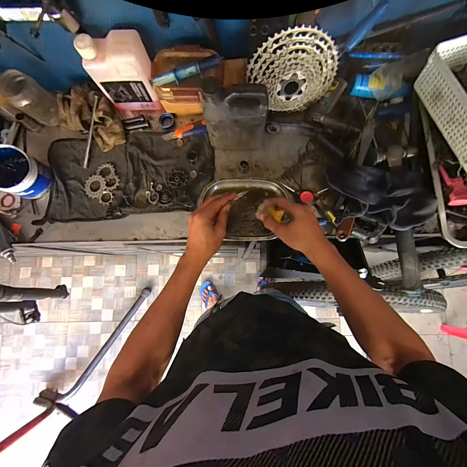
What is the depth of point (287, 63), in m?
0.481
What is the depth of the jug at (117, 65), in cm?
53.5
